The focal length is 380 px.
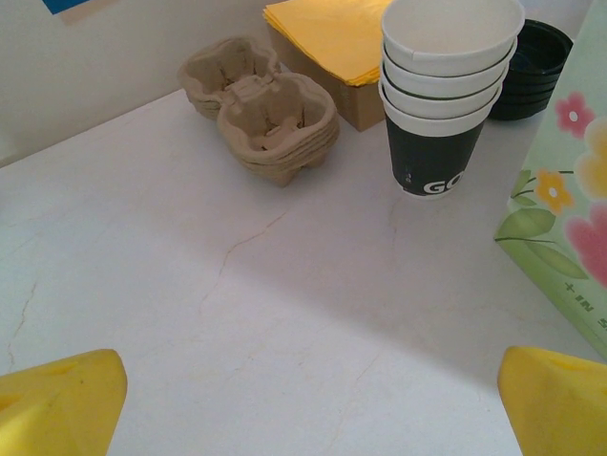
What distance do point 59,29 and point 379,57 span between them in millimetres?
382

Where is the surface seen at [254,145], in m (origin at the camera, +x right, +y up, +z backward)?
(-0.048, 0.081, -0.370)

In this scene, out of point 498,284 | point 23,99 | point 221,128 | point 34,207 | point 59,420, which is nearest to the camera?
point 59,420

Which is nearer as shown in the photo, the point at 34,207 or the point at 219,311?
the point at 219,311

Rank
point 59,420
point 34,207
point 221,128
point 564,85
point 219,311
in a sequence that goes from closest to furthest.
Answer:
1. point 59,420
2. point 564,85
3. point 219,311
4. point 221,128
5. point 34,207

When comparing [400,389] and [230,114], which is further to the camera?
[230,114]

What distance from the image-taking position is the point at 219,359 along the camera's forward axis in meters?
0.308

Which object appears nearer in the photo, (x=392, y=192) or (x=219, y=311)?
(x=219, y=311)

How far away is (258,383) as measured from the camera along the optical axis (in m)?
0.292

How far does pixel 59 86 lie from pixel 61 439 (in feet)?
1.811

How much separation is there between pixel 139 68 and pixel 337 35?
0.280 metres

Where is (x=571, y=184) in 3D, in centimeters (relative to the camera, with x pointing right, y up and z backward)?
(15.2, 2.5, -21.1)

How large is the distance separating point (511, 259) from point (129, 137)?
465 mm

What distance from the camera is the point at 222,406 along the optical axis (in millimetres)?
287

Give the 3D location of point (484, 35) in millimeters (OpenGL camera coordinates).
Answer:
(121, 128, -248)

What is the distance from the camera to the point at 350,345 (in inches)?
11.61

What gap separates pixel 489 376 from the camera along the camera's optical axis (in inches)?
10.44

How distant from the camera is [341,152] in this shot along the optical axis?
1.341 ft

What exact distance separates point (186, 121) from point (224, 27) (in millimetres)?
154

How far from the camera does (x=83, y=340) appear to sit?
340 mm

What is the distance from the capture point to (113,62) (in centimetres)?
49.8

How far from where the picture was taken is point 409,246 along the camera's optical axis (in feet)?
1.090

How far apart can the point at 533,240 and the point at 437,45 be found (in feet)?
0.508
